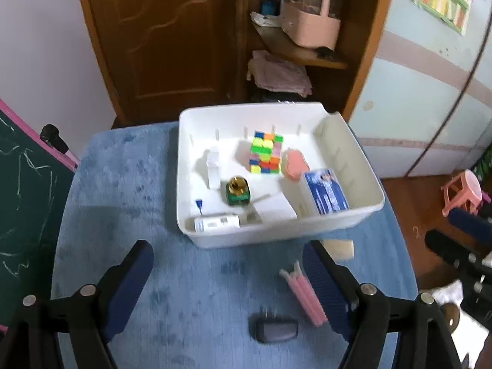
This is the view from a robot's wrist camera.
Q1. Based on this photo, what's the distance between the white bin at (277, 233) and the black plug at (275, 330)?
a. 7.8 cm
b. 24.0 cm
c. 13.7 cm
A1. c

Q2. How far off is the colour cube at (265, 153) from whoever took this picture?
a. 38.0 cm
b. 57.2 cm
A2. a

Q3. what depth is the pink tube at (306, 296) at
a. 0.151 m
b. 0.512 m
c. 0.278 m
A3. c

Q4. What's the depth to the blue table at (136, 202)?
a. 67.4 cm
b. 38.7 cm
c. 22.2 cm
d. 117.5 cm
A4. b

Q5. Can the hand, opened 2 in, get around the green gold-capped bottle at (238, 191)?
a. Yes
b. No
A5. a

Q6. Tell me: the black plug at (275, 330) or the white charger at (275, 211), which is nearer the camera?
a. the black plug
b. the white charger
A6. a

